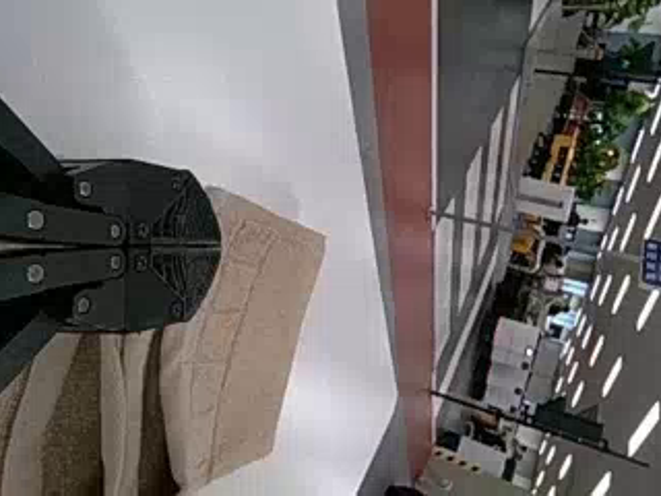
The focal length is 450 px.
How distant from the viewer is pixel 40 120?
21.0 centimetres

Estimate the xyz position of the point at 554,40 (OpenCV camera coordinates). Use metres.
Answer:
(4.039, -3.751, 7.666)

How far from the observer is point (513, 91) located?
5794 mm

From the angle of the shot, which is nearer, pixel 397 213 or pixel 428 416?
pixel 397 213

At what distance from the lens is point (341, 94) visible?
401 mm

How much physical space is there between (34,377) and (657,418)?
22.908ft

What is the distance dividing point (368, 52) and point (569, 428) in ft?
15.273

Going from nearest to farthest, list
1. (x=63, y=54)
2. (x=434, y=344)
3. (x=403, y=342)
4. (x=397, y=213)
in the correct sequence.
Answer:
(x=63, y=54) < (x=397, y=213) < (x=403, y=342) < (x=434, y=344)

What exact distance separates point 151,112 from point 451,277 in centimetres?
501.6

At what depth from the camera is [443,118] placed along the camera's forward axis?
11.134 ft

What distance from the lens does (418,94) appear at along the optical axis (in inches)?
109.96

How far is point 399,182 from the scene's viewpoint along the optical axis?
9.404 ft

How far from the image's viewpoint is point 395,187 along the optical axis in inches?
111.69

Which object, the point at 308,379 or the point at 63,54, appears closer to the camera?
the point at 63,54

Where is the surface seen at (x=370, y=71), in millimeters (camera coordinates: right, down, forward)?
(200, -861, 2161)

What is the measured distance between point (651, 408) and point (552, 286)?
458.3 centimetres

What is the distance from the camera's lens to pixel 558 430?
15.508 feet

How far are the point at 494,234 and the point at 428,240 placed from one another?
3.802m

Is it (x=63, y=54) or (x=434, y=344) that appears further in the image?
(x=434, y=344)

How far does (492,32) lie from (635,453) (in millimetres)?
5827

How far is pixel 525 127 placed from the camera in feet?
23.857

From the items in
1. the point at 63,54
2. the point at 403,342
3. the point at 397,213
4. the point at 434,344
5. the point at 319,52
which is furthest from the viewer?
the point at 434,344

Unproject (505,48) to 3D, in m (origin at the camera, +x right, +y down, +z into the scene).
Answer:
(1.940, -2.218, 4.781)
